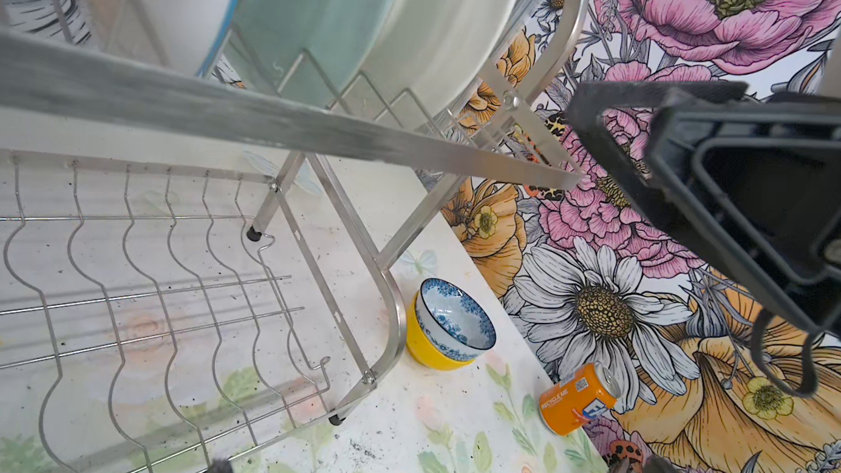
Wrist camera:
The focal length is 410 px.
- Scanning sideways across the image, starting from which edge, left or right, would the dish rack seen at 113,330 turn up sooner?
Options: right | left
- left
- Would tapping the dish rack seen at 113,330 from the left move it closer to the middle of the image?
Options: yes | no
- yes
